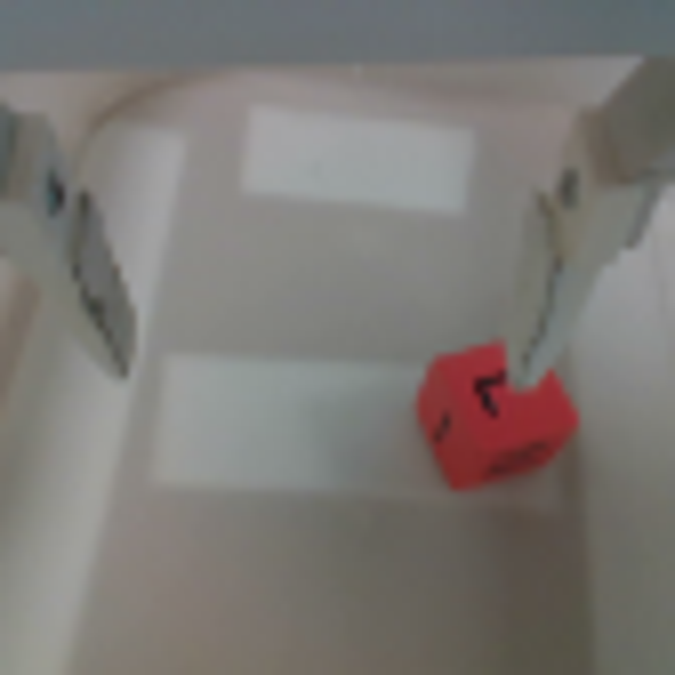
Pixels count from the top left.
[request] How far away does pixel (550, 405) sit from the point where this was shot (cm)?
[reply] 25.1
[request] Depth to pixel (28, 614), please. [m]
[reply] 0.244
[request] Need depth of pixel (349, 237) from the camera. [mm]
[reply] 324
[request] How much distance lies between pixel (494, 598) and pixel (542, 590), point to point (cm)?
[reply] 1.5
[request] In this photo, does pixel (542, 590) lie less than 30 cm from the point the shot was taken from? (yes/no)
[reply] Yes.
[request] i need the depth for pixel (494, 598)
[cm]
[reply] 25.4
